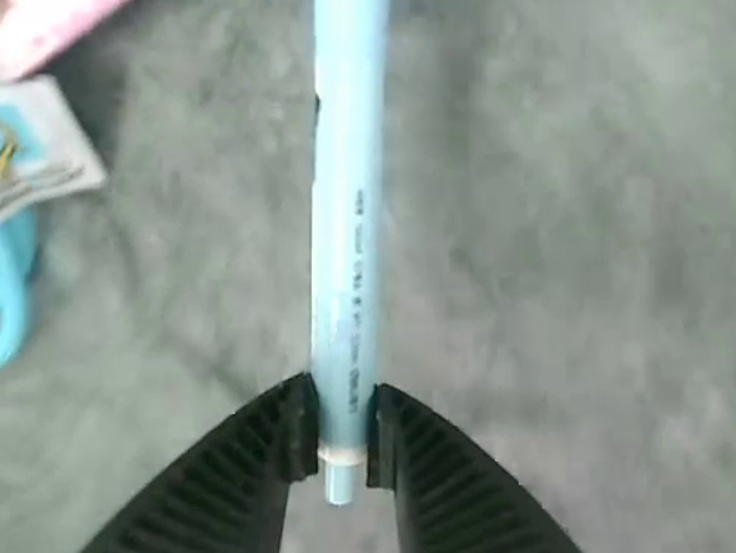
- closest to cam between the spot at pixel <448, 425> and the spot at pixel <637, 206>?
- The spot at pixel <448, 425>.
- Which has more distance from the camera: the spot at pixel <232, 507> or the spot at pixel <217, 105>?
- The spot at pixel <217, 105>.
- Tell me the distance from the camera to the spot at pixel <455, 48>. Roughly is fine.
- 130mm.
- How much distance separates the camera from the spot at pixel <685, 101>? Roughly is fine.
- 130mm.
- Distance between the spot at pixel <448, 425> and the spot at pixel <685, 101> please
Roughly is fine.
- 78mm.
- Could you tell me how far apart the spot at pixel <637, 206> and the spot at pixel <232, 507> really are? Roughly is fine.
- 101mm.
